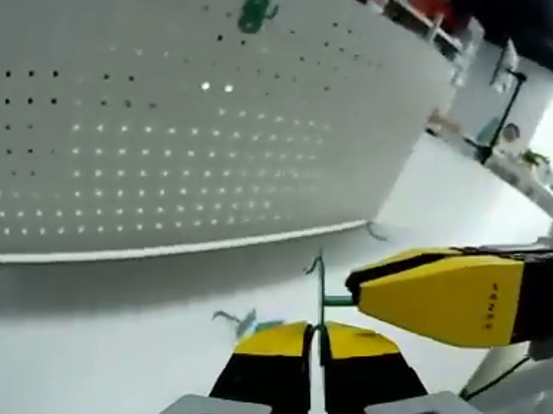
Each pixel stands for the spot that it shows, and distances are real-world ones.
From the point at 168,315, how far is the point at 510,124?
4987 millimetres

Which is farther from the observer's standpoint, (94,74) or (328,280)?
(328,280)

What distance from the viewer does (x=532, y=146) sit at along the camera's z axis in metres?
3.490

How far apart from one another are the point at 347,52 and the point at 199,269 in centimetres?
34.1

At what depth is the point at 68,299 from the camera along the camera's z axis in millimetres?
288

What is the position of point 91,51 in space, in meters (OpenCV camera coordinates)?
(-0.168, -0.130, 0.209)

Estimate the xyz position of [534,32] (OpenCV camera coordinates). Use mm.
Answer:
(3849, -2572, 2797)

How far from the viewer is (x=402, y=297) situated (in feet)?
0.269

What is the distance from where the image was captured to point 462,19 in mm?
3407

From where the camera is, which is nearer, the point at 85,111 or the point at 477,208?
the point at 85,111

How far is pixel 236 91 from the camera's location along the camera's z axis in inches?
12.16

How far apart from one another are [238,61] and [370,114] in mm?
230

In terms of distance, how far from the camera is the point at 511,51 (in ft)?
4.648

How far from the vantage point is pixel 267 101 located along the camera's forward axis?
13.20 inches

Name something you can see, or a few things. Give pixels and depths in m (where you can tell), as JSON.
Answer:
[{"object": "thin metal hook", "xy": [321, 286]}, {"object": "white table", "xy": [32, 374]}, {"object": "white pegboard", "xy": [135, 116], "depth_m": 0.271}]

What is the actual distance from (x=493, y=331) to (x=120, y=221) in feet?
1.210

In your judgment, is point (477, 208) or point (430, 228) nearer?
point (430, 228)

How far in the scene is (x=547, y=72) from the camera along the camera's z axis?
324.5cm
